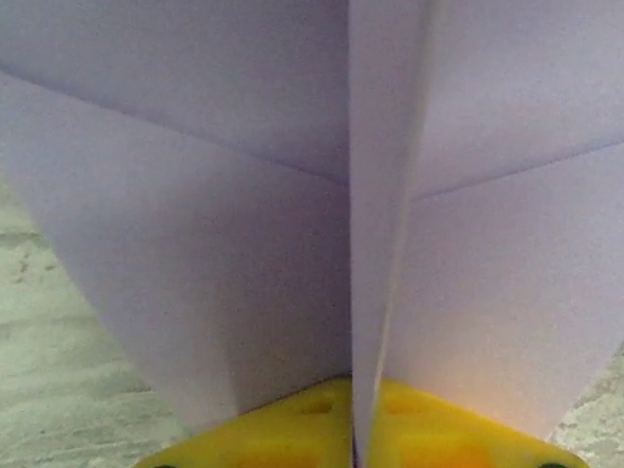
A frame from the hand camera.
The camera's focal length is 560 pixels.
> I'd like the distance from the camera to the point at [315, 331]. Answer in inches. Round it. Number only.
4
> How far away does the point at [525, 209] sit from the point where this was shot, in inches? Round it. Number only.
3
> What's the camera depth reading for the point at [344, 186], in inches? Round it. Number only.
3
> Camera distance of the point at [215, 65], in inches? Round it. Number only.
3
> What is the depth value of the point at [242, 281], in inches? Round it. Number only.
3
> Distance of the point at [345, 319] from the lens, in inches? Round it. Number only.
4
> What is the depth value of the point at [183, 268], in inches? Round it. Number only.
3
